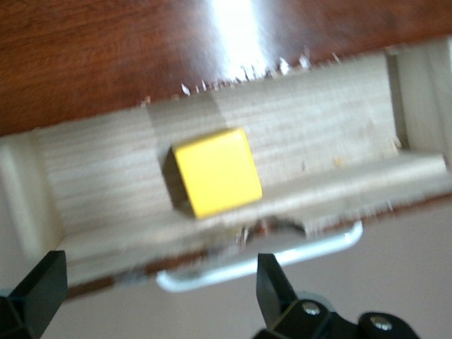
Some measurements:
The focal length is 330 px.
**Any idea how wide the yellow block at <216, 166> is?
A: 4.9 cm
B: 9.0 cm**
A

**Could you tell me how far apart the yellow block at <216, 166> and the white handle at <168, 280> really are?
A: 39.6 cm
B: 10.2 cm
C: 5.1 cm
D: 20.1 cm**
B

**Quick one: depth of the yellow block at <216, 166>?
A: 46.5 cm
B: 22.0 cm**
B

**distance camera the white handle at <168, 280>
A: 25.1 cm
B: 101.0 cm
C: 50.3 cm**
A

